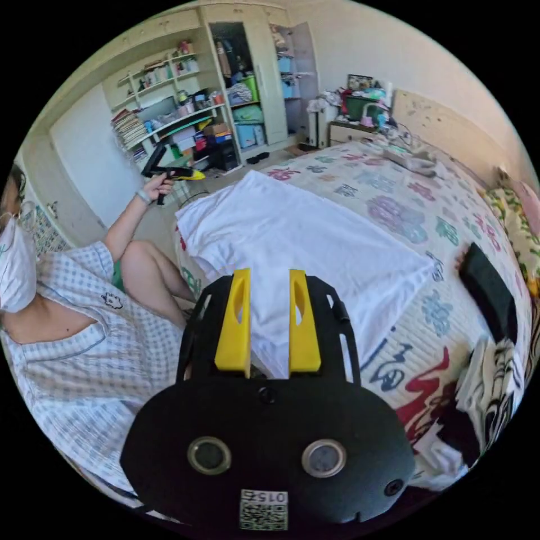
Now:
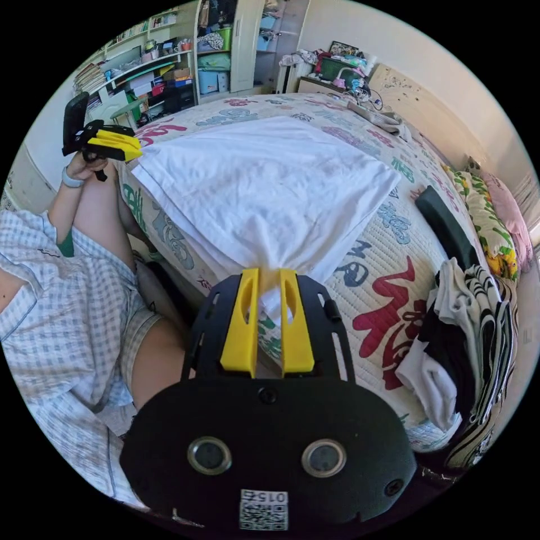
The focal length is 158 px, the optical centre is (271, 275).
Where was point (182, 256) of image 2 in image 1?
hidden
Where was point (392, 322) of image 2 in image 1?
[419, 410]
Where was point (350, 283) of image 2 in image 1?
[386, 388]
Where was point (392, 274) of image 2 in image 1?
[426, 370]
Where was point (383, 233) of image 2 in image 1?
[424, 330]
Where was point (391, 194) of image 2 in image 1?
[436, 279]
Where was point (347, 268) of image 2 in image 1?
[386, 376]
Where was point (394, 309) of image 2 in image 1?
[422, 400]
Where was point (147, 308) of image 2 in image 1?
hidden
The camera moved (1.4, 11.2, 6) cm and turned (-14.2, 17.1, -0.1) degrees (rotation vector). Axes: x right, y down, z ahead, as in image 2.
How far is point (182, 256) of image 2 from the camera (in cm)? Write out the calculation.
In image 1: hidden, so can't triangulate
Depth by eye ~ 25.6 cm
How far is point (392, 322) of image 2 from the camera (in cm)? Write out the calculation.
In image 1: (419, 410)
Lens distortion: too large to triangulate
Depth by eye ~ 18.6 cm
